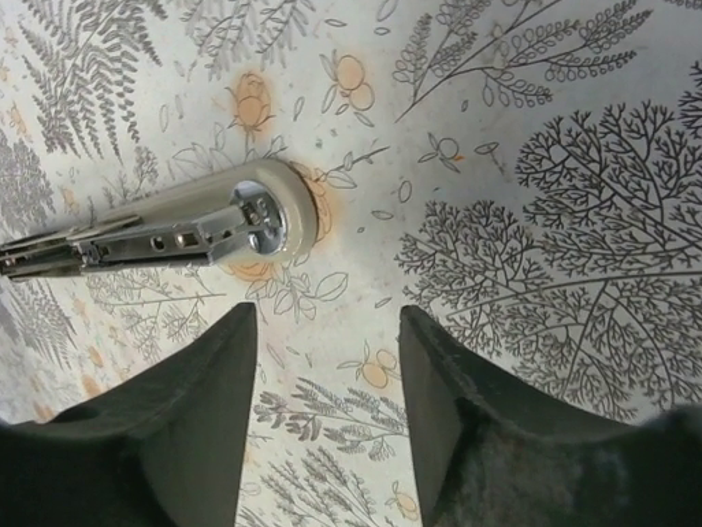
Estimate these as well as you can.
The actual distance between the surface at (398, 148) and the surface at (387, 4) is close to 38 millimetres.
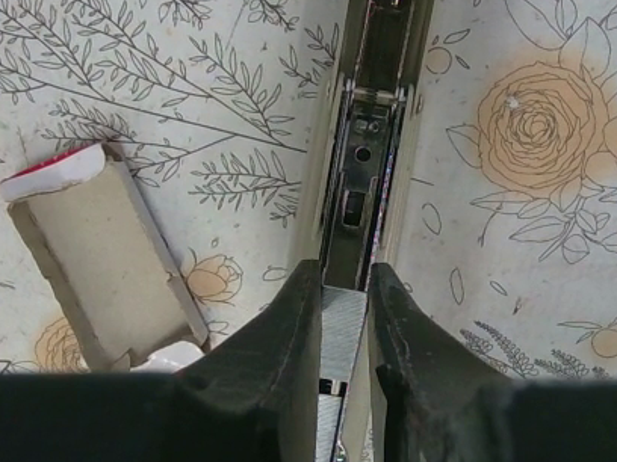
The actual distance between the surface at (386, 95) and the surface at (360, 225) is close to 36 millimetres.
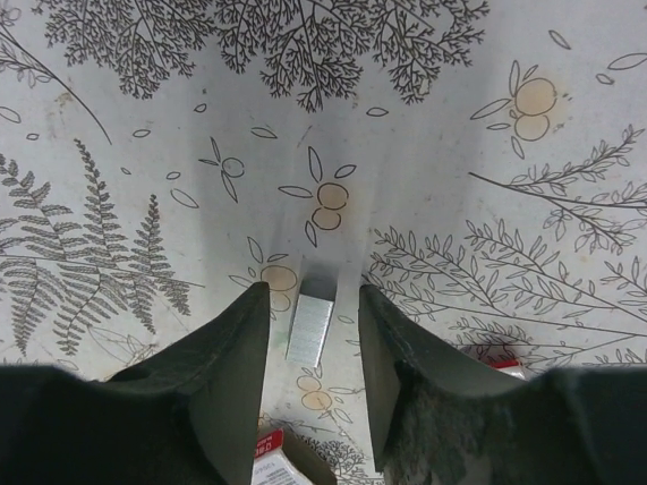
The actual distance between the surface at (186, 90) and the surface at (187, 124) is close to 10 millimetres.
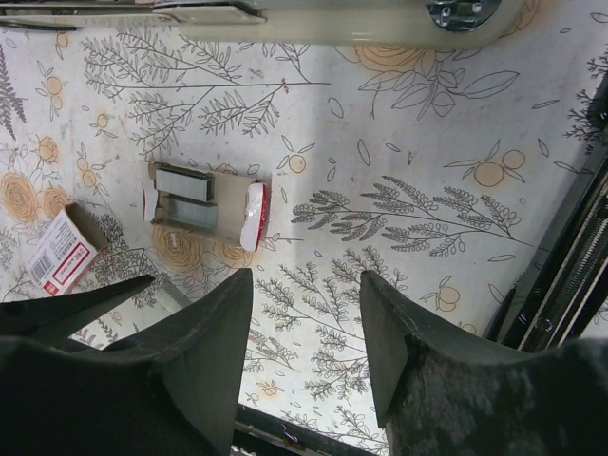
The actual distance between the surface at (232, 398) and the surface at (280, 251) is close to 106 millimetres.
